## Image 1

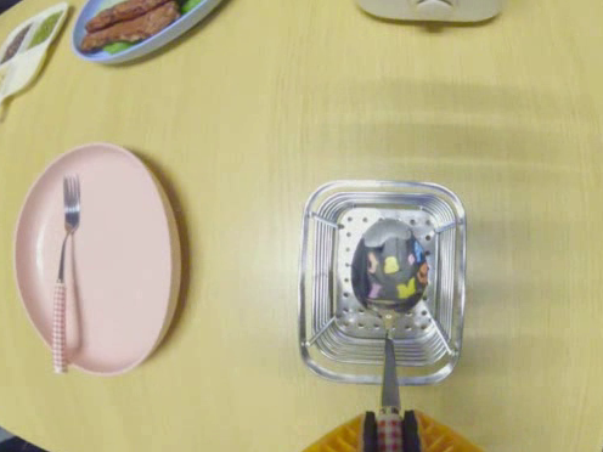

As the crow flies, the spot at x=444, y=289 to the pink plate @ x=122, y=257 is 10.3 in.
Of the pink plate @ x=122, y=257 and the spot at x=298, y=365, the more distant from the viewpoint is the pink plate @ x=122, y=257.
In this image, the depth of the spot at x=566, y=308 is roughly 9.1 in.
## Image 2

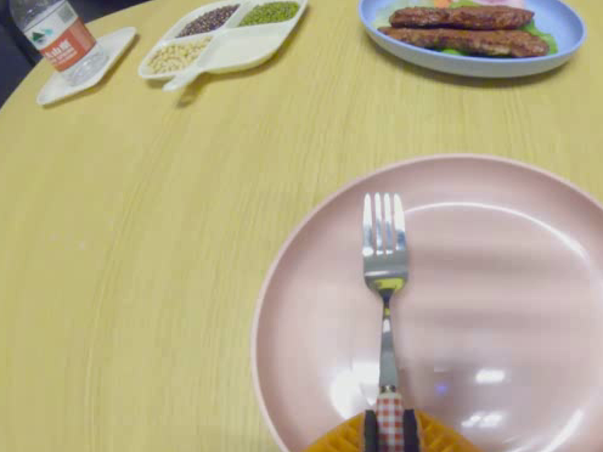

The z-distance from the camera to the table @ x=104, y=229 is 10.3 in.
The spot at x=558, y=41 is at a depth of 10.1 in.
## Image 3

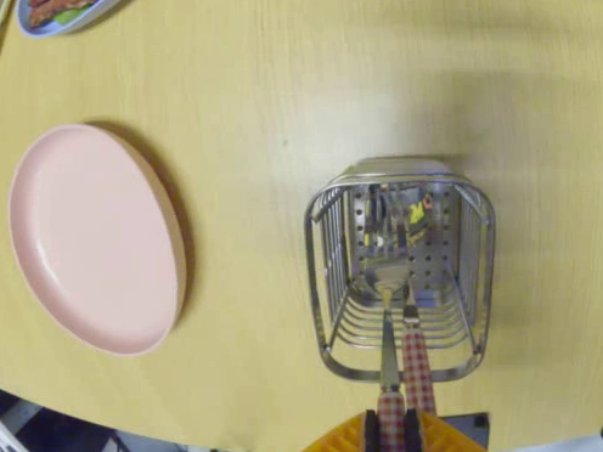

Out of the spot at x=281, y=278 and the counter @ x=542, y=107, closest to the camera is the counter @ x=542, y=107.
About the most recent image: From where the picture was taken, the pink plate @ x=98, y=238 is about 12.2 in away.
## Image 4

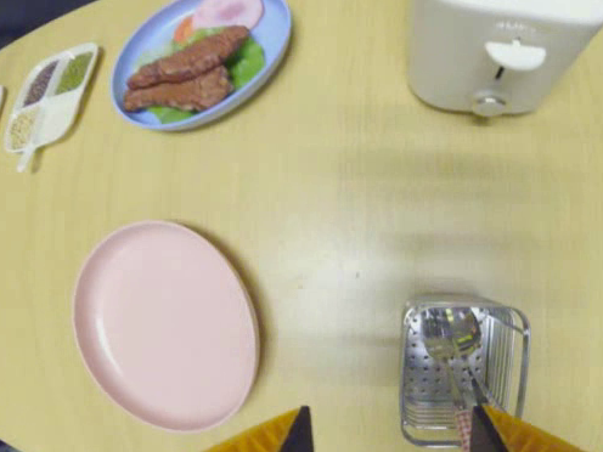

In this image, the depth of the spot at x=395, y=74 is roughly 13.8 in.
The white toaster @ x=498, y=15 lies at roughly 7.0 in from the camera.
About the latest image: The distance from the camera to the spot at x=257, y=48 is 14.6 in.
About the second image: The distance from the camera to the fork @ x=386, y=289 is 7.0 in.
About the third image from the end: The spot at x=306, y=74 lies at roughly 11.8 in from the camera.
